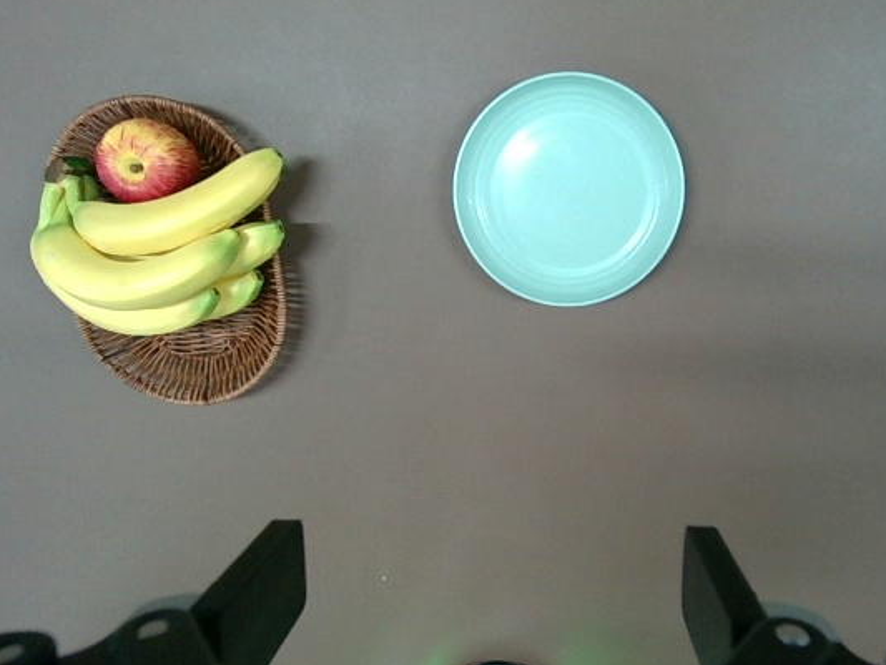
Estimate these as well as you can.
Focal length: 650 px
Where does the plate at (569, 180) sit laterally compared with the fingertips, in millimeters?
Right 40 mm
How far in front of the tool tip does the plate at (569, 180) sit along the gripper's axis, ignoring sideways offset, in millimeters?
About 422 mm
